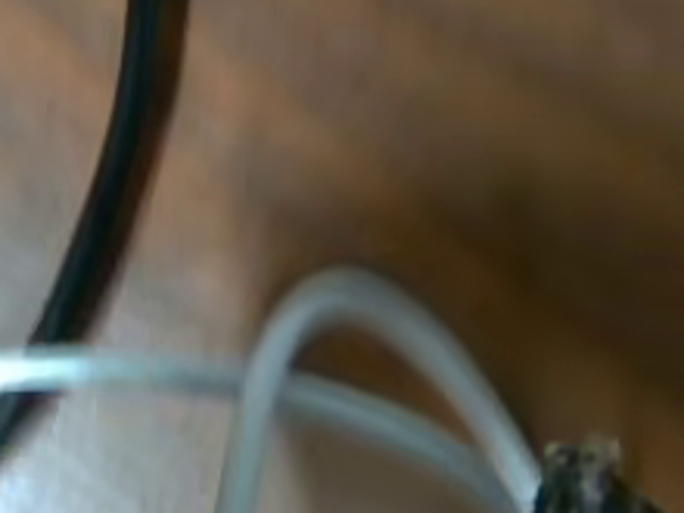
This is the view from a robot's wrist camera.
Input: Give me the depth of pixel (474, 107).
Output: 0.143 metres
Input: Give me the depth of pixel (104, 63).
Output: 0.142 metres
Input: Give me the depth of pixel (657, 79).
Output: 0.144 metres
Input: Give me the depth of pixel (449, 85).
Output: 0.143 metres
Input: Give me the depth of pixel (362, 206).
Output: 0.143 metres
Input: Give me the depth of pixel (7, 300).
Output: 0.143 metres
Input: What's the z-distance of pixel (268, 29) from the camera?
Output: 0.143 metres
